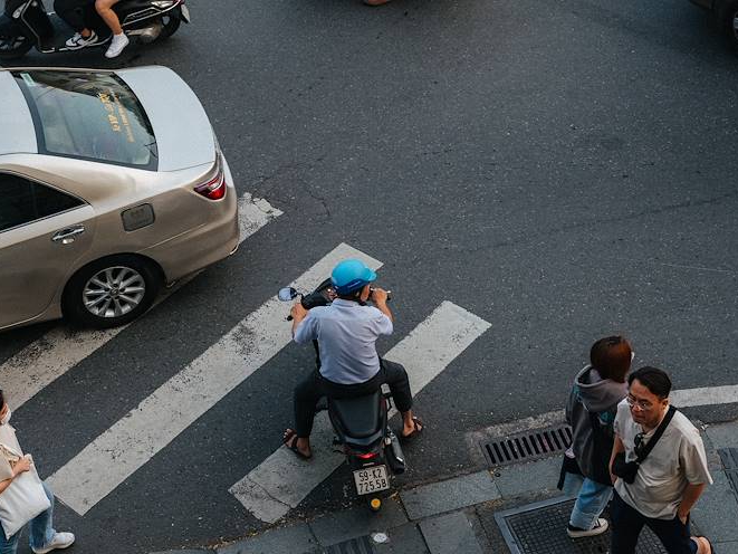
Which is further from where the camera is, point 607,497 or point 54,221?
point 54,221

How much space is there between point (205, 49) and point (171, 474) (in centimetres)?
571

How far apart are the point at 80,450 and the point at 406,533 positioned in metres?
2.32

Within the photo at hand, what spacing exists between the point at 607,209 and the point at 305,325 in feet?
12.5

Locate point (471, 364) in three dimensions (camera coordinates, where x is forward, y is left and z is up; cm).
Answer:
(764, -76, -65)

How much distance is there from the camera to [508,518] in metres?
6.55

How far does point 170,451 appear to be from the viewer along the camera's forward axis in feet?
23.1

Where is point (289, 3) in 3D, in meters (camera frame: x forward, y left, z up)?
(11.88, 0.91, 3.13)

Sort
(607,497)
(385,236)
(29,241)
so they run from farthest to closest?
(385,236) → (29,241) → (607,497)

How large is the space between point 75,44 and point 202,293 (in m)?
4.16

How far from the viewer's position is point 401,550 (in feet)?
20.9

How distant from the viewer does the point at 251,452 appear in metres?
7.05

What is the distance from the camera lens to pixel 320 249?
8.63 metres

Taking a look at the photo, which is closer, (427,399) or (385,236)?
(427,399)

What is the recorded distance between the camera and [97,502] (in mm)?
6732

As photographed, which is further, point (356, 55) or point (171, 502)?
point (356, 55)

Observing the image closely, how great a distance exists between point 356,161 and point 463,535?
415 centimetres

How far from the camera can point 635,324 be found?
25.9ft

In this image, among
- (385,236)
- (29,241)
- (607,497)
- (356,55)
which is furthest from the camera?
(356,55)

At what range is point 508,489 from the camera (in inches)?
267

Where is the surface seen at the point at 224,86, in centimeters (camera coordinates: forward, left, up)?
(1060, 147, 195)

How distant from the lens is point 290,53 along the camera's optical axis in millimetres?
11071

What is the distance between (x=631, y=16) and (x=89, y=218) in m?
6.81
